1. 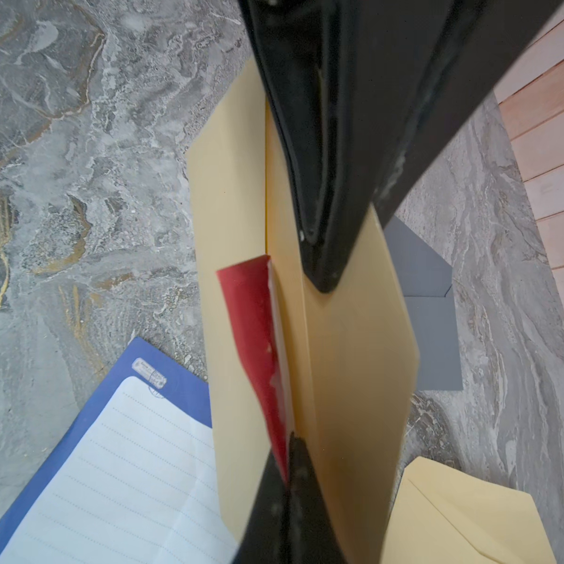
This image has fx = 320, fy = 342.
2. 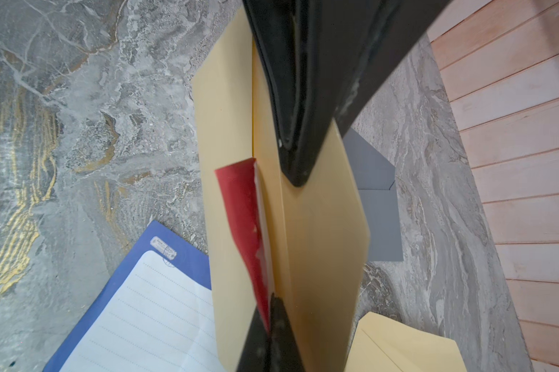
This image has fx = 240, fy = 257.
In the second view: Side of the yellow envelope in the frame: right.
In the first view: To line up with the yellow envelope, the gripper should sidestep right.
